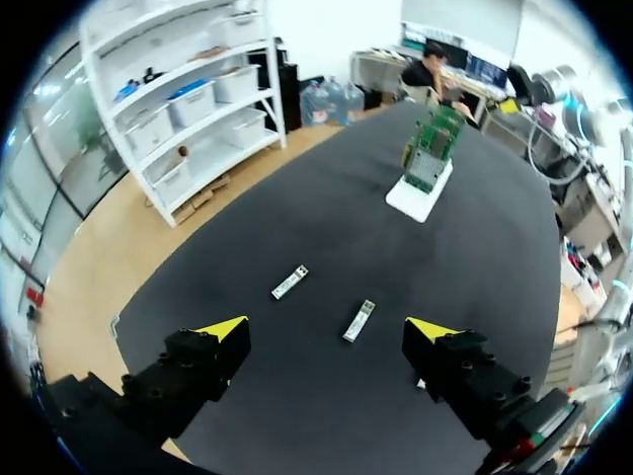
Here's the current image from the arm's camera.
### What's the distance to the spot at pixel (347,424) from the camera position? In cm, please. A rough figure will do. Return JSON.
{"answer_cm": 17}

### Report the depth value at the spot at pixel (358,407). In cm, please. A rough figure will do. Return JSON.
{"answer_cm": 19}

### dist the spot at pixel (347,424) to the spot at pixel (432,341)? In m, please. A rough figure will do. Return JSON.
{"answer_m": 0.20}

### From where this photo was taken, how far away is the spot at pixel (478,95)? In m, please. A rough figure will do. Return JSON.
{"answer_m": 1.38}

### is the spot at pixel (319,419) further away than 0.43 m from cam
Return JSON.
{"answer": false}

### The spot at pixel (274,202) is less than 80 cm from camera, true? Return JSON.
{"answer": true}

